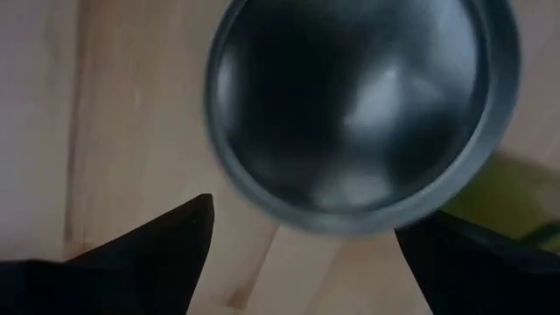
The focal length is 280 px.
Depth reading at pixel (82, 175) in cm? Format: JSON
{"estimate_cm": 17}
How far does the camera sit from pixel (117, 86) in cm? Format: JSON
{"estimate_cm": 15}
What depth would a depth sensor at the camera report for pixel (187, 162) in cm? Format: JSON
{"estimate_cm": 17}
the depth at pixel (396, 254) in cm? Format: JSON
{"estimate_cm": 21}
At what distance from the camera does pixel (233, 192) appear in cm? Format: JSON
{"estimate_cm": 18}
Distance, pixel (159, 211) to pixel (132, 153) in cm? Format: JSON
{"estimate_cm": 4}
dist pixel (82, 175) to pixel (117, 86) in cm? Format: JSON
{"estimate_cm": 6}
